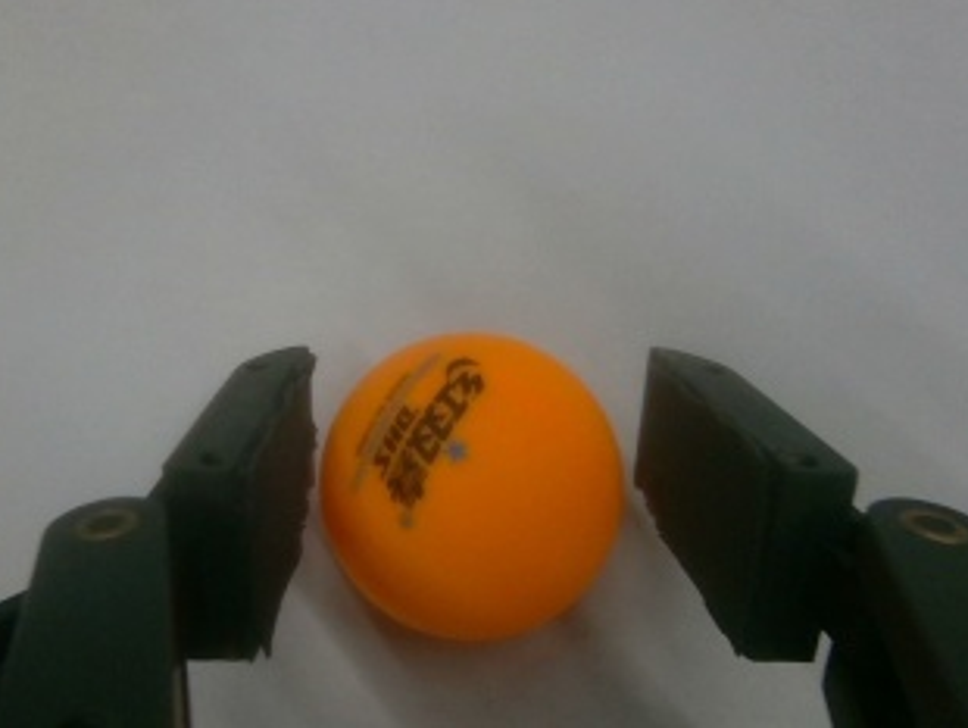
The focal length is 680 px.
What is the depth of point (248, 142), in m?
0.147
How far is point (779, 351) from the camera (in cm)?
13.1
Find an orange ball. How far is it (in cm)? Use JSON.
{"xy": [469, 454], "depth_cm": 7.7}
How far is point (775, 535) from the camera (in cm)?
6.8
